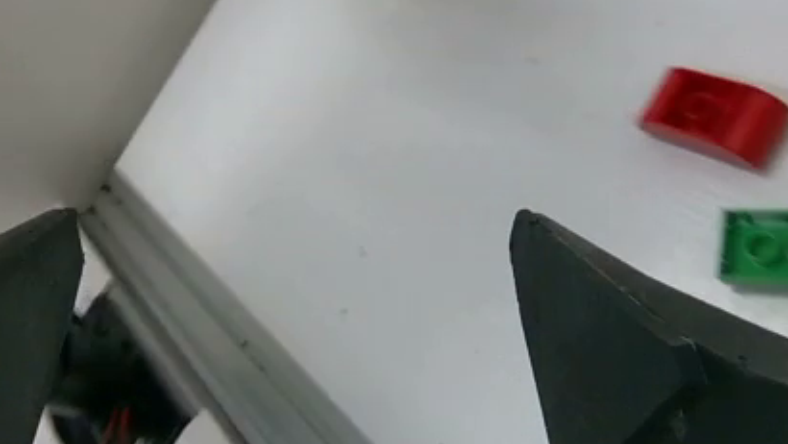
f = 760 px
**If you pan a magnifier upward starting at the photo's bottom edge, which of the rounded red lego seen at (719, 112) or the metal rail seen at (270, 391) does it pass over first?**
the metal rail

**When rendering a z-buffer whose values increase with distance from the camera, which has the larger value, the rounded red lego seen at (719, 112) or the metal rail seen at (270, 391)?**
the metal rail

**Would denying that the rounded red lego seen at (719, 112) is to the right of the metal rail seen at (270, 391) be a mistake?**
yes

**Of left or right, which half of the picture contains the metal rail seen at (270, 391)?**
left

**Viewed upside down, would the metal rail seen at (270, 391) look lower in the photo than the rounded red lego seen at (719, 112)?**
no

